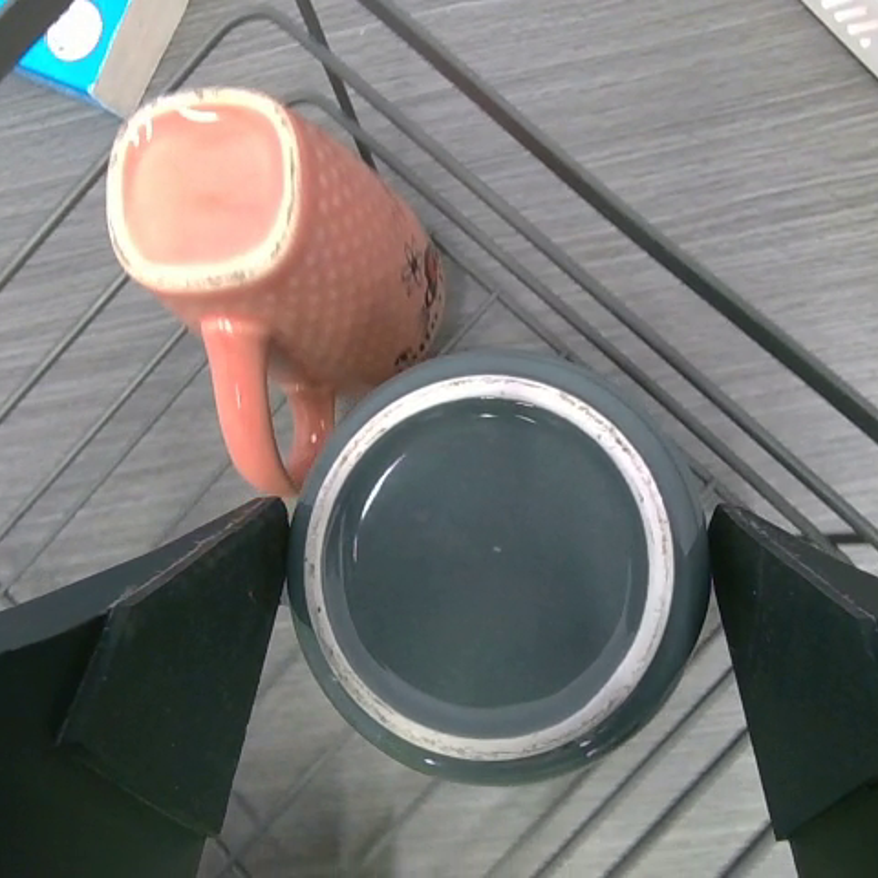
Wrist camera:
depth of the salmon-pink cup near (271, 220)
14.4 centimeters

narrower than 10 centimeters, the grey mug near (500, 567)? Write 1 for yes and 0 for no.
1

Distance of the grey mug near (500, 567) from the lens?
13.7 centimeters

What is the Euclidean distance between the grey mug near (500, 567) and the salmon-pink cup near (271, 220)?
8.3 centimeters

